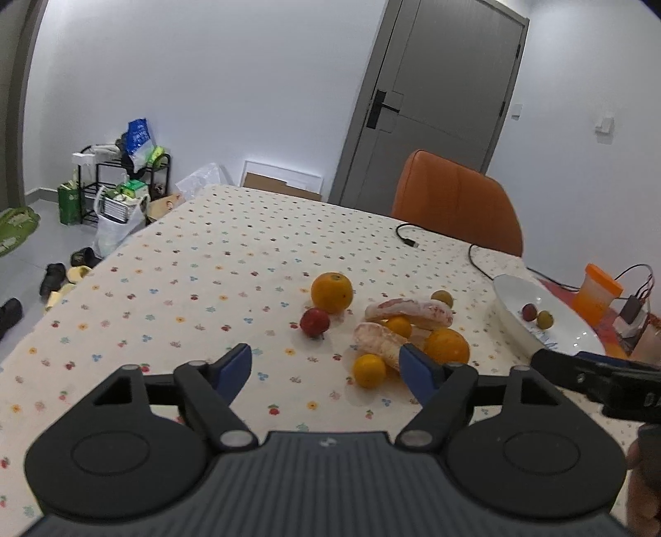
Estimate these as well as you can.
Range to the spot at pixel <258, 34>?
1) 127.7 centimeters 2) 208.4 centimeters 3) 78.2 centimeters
1) 127.7 centimeters

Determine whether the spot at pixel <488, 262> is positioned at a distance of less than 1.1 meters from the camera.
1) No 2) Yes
2) Yes

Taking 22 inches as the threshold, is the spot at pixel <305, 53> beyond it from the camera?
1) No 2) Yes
2) Yes

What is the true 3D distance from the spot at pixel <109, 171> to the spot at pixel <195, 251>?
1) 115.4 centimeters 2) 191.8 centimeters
2) 191.8 centimeters

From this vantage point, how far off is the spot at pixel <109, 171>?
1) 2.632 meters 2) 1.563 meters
2) 1.563 meters

